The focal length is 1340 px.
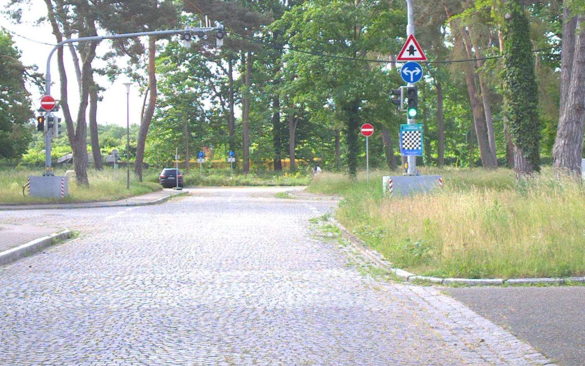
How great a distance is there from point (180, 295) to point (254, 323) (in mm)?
2842

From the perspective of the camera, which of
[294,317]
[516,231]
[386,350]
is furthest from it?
[516,231]

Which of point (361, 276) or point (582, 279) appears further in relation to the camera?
point (361, 276)

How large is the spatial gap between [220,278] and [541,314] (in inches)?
199

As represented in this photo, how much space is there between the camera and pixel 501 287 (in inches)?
668

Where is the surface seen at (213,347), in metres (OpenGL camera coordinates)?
(-0.64, -1.33, -10.87)

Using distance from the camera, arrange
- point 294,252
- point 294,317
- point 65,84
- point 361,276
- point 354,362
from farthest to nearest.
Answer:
point 65,84 > point 294,252 > point 361,276 > point 294,317 > point 354,362

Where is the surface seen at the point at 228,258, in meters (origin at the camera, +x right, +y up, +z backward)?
(-1.02, -1.19, -21.14)

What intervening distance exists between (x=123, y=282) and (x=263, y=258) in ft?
15.1

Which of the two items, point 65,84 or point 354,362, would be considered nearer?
point 354,362

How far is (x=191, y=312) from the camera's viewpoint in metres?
13.5

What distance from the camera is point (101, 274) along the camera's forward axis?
1854cm

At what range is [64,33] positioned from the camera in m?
53.5

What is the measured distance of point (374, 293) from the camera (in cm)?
1574

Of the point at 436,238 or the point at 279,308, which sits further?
the point at 436,238

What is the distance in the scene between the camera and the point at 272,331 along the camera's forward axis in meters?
11.9

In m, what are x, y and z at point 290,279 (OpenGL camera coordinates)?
(-0.03, -1.23, -17.20)

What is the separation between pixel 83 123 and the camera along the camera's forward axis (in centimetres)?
6006

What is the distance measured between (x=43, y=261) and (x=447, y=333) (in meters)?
10.8

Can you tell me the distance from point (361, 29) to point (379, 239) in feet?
140

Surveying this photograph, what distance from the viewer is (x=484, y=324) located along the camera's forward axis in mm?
13101

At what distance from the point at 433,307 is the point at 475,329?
197cm

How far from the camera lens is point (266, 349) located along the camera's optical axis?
10.8m
